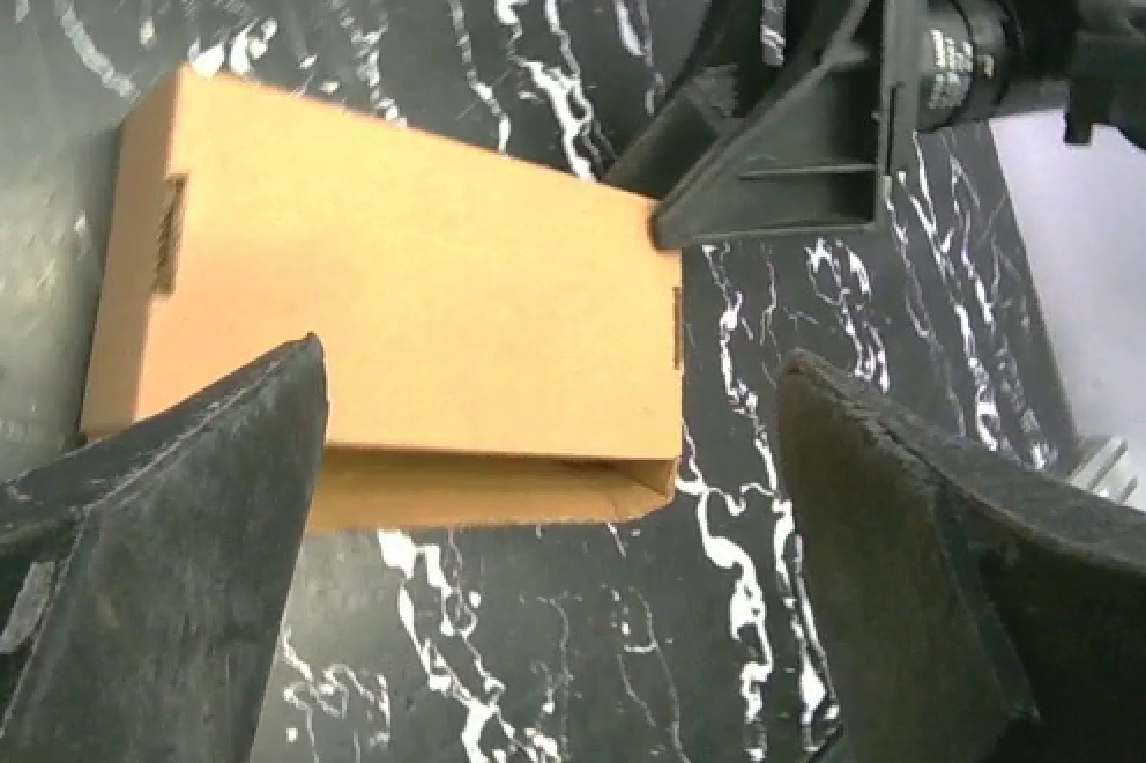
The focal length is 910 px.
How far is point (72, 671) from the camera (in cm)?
7.2
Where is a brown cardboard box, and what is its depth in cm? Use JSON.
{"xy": [488, 294], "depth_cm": 27.2}
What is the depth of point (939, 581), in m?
0.084
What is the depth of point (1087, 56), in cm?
32.5
